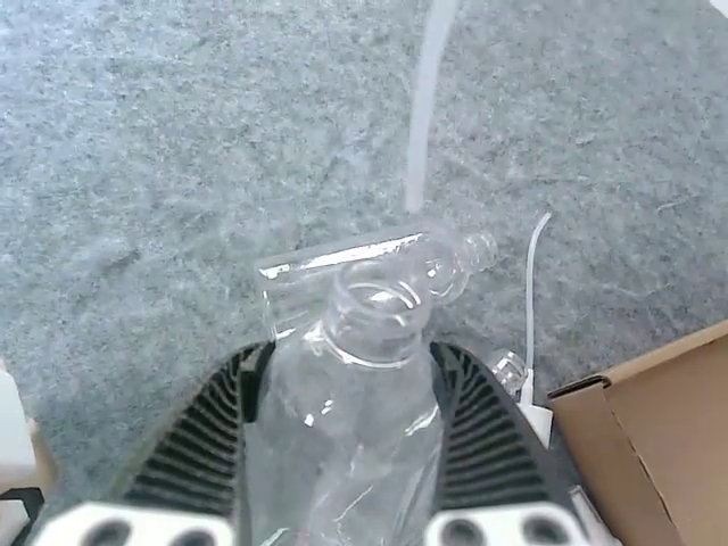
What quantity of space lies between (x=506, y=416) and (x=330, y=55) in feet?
0.897

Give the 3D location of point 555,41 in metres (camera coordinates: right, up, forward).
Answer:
(0.128, 0.150, 0.340)

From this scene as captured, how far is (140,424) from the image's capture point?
0.719 feet

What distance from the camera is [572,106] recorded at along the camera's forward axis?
32.2 centimetres

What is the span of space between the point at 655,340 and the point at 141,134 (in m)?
0.288

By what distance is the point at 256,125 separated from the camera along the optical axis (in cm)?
29.3

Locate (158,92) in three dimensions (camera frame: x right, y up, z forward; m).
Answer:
(-0.114, 0.101, 0.294)

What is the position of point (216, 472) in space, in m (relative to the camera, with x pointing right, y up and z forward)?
(-0.024, -0.034, 0.088)

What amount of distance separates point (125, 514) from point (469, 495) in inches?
2.04

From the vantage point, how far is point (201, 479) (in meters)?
0.086

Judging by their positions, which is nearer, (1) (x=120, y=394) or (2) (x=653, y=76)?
(1) (x=120, y=394)

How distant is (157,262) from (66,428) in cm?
8.2

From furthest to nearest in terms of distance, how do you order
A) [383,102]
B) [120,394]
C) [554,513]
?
[383,102]
[120,394]
[554,513]

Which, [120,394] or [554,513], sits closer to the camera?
[554,513]

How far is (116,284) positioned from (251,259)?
0.063m

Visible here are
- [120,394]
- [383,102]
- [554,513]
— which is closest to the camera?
[554,513]

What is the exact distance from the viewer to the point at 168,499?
0.080 metres

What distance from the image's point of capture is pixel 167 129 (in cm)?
28.4

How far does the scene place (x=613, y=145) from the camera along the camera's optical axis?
12.29 inches

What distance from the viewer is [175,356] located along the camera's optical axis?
9.12 inches

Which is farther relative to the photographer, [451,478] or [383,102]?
[383,102]

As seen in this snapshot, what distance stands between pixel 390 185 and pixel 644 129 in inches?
6.63

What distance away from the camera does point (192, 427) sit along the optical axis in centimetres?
9.7
